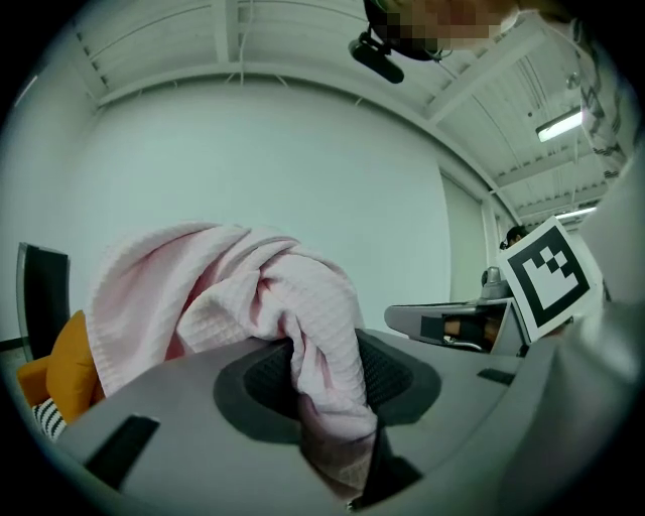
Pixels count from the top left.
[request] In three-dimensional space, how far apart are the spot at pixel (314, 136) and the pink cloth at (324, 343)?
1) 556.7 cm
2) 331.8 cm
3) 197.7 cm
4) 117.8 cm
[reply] 4)
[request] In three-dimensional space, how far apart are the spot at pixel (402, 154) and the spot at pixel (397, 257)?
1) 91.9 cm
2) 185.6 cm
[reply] 1)
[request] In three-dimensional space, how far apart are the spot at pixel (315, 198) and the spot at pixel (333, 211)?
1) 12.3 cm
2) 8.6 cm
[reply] 1)
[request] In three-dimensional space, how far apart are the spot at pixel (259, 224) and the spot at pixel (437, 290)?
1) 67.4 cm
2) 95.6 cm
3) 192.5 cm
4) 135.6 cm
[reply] 4)
